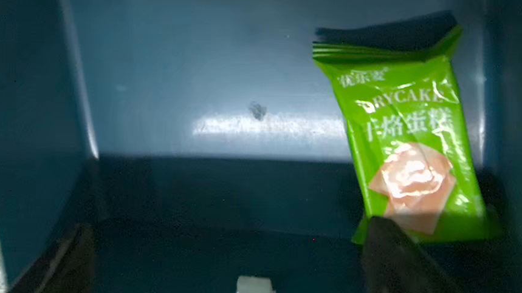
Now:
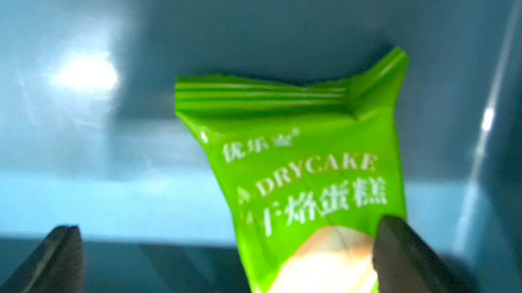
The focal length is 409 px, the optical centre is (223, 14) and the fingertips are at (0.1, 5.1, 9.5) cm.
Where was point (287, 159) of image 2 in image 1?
[382, 90]
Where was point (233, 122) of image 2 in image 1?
[346, 64]
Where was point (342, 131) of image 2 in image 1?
[416, 70]
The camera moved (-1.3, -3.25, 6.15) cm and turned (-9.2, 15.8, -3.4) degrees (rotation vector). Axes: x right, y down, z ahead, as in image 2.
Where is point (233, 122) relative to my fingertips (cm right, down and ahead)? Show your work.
Match in image 1: (346, 64)
Lens distortion: small
Corrected for the turn = (346, 64) rotated by (9.2, -15.8, 3.4) degrees = (228, 1)
Shift in y = 1 − 122 = -121 px
Pixels from centre = 1 − 14 = -13 px
Depth = (focal length × move down − pixels from centre × move ahead) ÷ shift = (409 × (-3.25) − (-13) × 6.15) ÷ (-121) = (-1329.25 − (-79.95)) ÷ (-121) = -1249.3 ÷ (-121) = 10.3 cm
Right of the camera = (x − centre x) × depth ÷ focal length = (233 − 223) × 10.3 ÷ 409 = 0.3 cm
Down from the camera = (y − centre y) × depth ÷ focal length = (122 − 14) × 10.3 ÷ 409 = 2.7 cm
From the fingertips = (right, down, depth) − fingertips = (0.3, 2.7, 10.3) − (0.1, 5.1, 9.5) = (0.2, -2.4, 0.8) cm
Between the fingers? no
